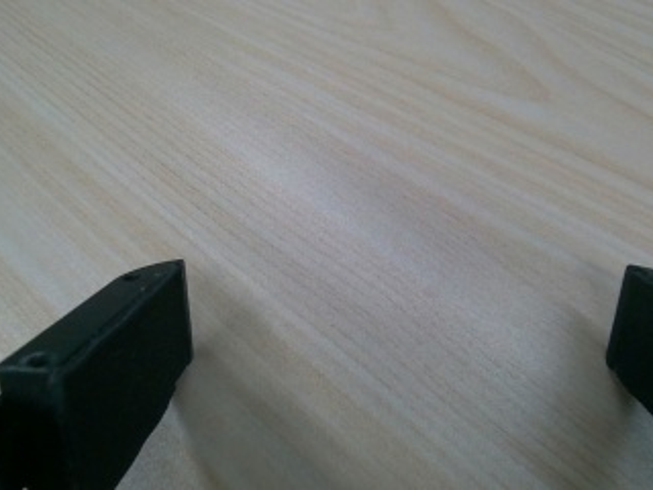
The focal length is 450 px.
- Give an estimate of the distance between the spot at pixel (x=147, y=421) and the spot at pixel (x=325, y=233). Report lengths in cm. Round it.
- Measured point to point, the spot at pixel (x=147, y=421) and the spot at pixel (x=325, y=233) are 6cm apart.
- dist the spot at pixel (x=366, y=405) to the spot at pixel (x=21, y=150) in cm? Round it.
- As the crow flies, the spot at pixel (x=366, y=405) to the spot at pixel (x=21, y=150) is 12cm.
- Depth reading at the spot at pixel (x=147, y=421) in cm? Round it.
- The spot at pixel (x=147, y=421) is at a depth of 7cm.
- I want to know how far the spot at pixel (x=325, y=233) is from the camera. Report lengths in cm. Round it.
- Looking through the camera, the spot at pixel (x=325, y=233) is about 11cm away.
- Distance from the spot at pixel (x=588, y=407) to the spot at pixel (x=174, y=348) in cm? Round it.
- The vector from the spot at pixel (x=174, y=348) to the spot at pixel (x=588, y=407) has a length of 8cm.
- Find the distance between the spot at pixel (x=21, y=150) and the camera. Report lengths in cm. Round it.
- The range from the camera to the spot at pixel (x=21, y=150) is 13cm.
